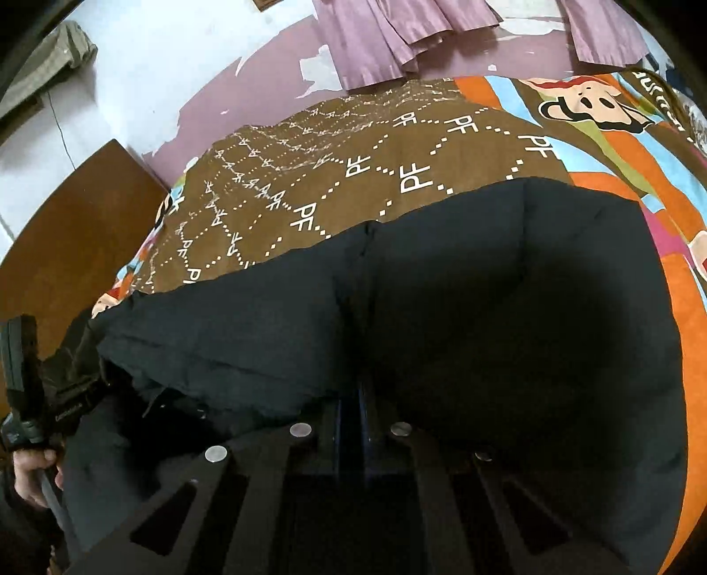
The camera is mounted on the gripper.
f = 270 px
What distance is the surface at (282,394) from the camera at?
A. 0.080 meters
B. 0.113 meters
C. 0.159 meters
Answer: B
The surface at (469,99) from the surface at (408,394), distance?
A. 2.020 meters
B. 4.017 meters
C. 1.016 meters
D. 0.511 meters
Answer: D
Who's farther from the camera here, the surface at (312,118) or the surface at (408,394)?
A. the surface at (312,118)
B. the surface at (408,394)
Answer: A
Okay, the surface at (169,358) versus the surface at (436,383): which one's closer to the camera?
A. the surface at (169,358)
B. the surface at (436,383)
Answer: B
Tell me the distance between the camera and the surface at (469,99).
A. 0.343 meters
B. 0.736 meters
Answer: A
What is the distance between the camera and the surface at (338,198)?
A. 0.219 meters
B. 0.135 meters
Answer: A
